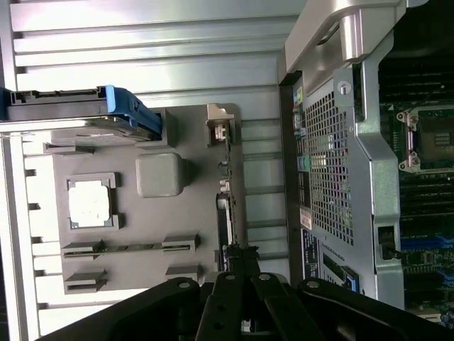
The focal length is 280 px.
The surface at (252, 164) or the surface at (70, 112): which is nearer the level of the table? surface at (252, 164)
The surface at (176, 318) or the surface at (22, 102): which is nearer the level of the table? surface at (22, 102)
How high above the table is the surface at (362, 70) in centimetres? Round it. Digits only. 15
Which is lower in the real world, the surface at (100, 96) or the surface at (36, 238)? surface at (36, 238)
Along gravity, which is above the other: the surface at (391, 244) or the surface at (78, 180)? surface at (391, 244)
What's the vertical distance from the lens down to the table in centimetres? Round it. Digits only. 33
